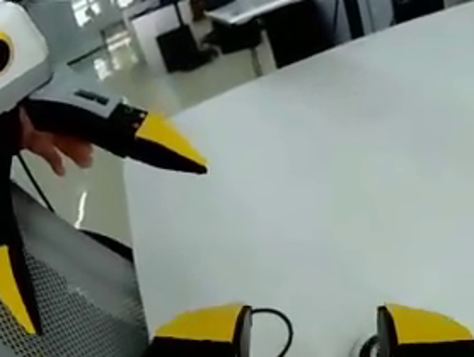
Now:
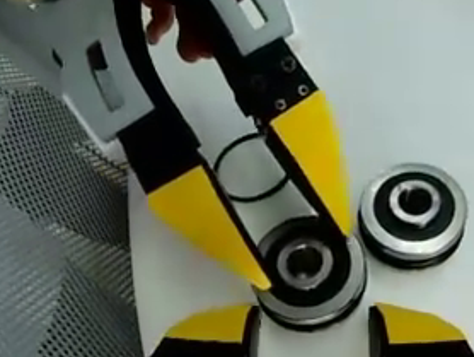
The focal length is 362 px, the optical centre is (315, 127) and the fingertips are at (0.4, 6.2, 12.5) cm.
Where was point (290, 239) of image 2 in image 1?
out of view
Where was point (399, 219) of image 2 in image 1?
out of view
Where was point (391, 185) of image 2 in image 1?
[369, 344]
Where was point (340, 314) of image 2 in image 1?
out of view
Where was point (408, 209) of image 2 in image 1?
out of view
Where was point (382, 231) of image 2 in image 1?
out of view
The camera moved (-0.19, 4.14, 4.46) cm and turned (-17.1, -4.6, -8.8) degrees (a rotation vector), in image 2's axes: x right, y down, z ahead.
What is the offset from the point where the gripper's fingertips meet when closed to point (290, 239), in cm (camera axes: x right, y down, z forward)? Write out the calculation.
In image 1: out of view, so can't triangulate
Depth ≈ 13.2 cm
Right of the camera = (x − centre x) × depth ÷ focal length = (290 − 315) × 13.2 ÷ 362 = -0.9 cm
Down from the camera = (y − centre y) × depth ÷ focal length = (239 − 127) × 13.2 ÷ 362 = 4.1 cm
From the fingertips = (right, down, depth) − fingertips = (-0.9, 4.1, 13.2) − (0.4, 6.2, 12.5) = (-1.3, -2.1, 0.7) cm
Between the fingers? no
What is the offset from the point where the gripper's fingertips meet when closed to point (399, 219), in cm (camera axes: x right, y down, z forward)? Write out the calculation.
In image 1: out of view, so can't triangulate
Depth ≈ 13.1 cm
Right of the camera ≈ 3.2 cm
Down from the camera ≈ 3.5 cm
From the fingertips = (right, down, depth) − fingertips = (3.2, 3.5, 13.1) − (0.4, 6.2, 12.5) = (2.8, -2.7, 0.6) cm
Between the fingers? no
